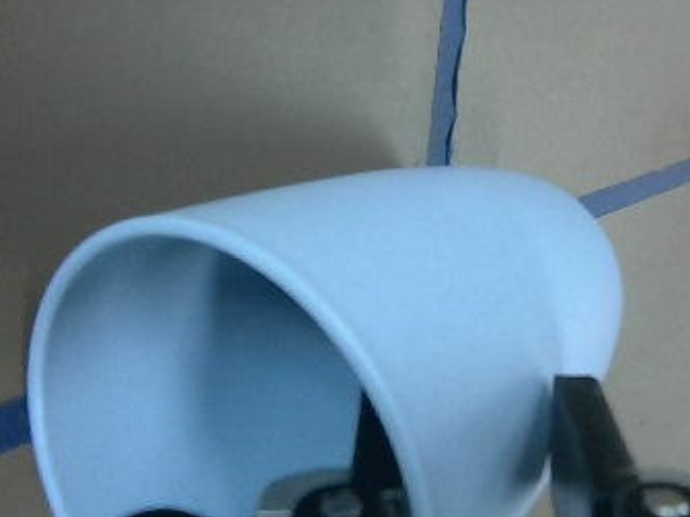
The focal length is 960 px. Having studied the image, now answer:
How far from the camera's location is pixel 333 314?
5.28 inches

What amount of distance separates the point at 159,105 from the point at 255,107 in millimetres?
23

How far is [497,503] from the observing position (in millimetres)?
149

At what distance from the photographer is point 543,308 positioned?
0.549 feet

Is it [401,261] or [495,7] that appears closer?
[401,261]

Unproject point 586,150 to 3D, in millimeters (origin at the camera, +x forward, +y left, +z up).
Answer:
(290, -74, 33)

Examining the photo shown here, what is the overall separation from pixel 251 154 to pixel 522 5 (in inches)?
3.63

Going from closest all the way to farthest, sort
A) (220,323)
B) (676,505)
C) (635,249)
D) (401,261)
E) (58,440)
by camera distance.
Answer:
1. (676,505)
2. (401,261)
3. (58,440)
4. (220,323)
5. (635,249)

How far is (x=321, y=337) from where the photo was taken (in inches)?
8.32

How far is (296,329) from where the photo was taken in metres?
0.211

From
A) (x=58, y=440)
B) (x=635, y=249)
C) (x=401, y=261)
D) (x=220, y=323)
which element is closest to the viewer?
(x=401, y=261)

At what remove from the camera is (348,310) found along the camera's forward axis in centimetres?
13.6

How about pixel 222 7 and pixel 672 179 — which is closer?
pixel 222 7

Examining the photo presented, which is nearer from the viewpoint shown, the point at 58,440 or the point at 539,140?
the point at 58,440

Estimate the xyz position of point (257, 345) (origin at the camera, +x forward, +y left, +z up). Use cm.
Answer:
(20.4, 1.8, -1.8)

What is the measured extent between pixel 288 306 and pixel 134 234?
0.207 ft

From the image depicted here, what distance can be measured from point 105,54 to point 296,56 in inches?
1.71

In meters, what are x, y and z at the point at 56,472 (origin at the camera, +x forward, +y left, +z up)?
(0.175, 0.050, -0.037)

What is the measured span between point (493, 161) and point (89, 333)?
126mm

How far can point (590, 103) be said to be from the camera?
0.283m

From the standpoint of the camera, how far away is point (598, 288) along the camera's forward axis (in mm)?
190

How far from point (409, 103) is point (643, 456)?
251 millimetres

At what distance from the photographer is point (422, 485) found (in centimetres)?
13.0
